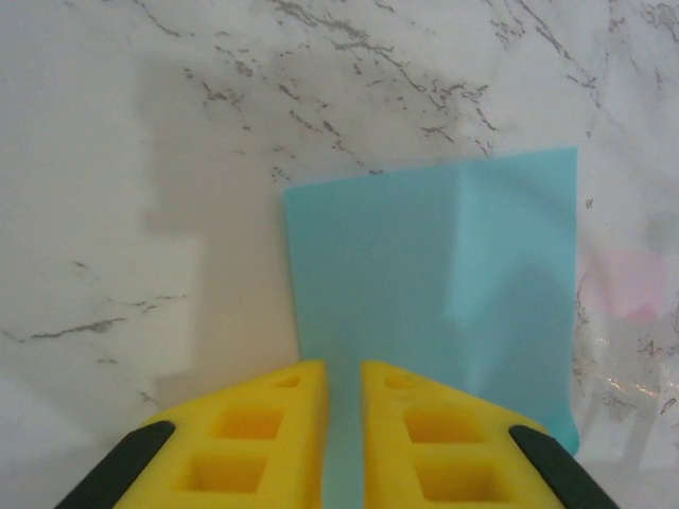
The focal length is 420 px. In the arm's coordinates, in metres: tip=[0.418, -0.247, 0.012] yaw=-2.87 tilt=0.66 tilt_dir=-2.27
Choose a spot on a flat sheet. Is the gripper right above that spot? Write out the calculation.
Flat sheet: pixel (446, 276)
Going straight down, the gripper lands at: (341, 381)
Gap right in the image ~ 0.031 m
Gap up in the image ~ 0.021 m
Image right, in the arm's axes = (cos(yaw), sin(yaw)) = (cos(-2.87), sin(-2.87)) = (-0.963, -0.268)
Image up, in the arm's axes = (-sin(yaw), cos(yaw)) = (0.268, -0.963)
Move = gap right * image right + gap up * image up = 0.031 * (-0.963, -0.268) + 0.021 * (0.268, -0.963) = (-0.024, -0.029) m
Goal = tip + move = (0.418, -0.247) + (-0.024, -0.029) = (0.394, -0.276) m
Length of the move = sqrt((-0.024)**2 + (-0.029)**2) = 0.038 m
Lined up (within 0.02 m)? 0.038 >= 0.02, so no
